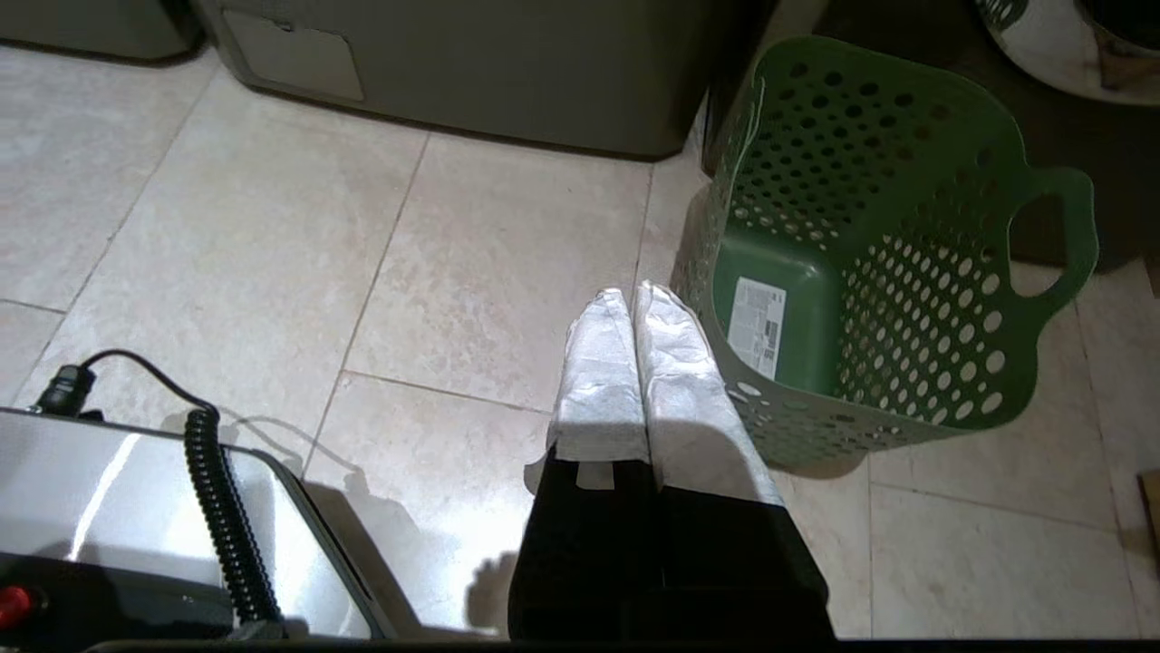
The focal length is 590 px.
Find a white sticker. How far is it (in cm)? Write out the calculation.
Pixel: (758, 300)
Endpoints: (730, 324), (780, 332)
Apparent span = √((780 − 730)² + (332 − 324)²) = 51 px
Real span ≈ 7.2 cm
Distance = focal length × real span / apparent span = 590 × 7.2 / 51 = 83.3 cm
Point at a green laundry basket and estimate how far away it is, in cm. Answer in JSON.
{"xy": [875, 182], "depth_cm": 70.7}
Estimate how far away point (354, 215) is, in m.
0.789
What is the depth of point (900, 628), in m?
0.671
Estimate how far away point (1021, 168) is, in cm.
54.5
